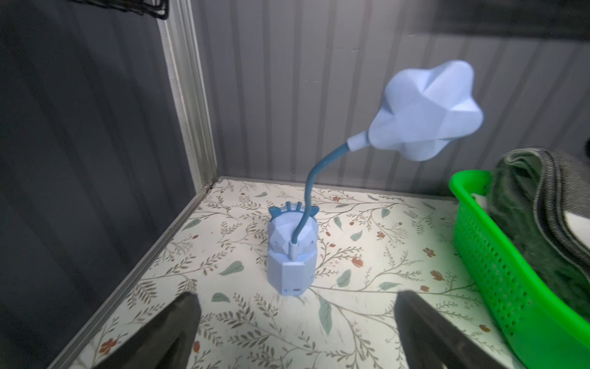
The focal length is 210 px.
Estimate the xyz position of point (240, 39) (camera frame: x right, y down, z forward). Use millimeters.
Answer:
(-95, -236, 362)

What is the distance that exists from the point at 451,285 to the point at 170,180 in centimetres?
47.1

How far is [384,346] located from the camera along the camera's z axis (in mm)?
210

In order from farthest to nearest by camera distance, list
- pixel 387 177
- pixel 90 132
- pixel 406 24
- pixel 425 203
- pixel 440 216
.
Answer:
pixel 387 177 → pixel 425 203 → pixel 440 216 → pixel 406 24 → pixel 90 132

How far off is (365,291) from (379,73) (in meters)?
0.335

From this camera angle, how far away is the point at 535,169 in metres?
0.231

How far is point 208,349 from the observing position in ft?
0.666

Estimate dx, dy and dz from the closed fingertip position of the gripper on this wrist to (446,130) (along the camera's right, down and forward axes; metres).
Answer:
(0.076, -0.076, 0.009)

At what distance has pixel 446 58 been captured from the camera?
0.350m

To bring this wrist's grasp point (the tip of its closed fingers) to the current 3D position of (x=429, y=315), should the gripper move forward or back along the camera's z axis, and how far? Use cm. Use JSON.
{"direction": "back", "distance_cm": 2.1}

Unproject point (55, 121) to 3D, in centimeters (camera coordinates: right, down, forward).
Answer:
(-24.3, -5.9, 21.0)

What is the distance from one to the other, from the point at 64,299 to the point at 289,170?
0.383 meters

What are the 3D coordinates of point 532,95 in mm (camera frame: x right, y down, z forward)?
(421, -147, 365)

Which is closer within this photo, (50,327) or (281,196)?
(50,327)

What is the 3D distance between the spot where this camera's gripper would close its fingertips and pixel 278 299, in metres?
0.171

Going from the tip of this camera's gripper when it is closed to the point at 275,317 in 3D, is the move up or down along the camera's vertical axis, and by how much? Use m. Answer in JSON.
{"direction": "down", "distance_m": 0.088}

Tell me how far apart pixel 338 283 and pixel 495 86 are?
0.421 metres

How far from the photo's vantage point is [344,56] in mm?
360

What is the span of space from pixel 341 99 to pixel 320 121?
56mm

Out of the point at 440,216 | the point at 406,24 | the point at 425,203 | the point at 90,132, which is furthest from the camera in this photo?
the point at 425,203

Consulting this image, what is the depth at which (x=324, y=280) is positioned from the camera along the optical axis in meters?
0.267

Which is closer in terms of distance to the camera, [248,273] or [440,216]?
[248,273]

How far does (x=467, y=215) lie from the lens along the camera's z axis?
27.8 cm

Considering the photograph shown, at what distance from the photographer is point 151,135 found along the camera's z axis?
334mm

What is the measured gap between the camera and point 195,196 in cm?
43.1

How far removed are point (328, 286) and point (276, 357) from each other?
93 mm
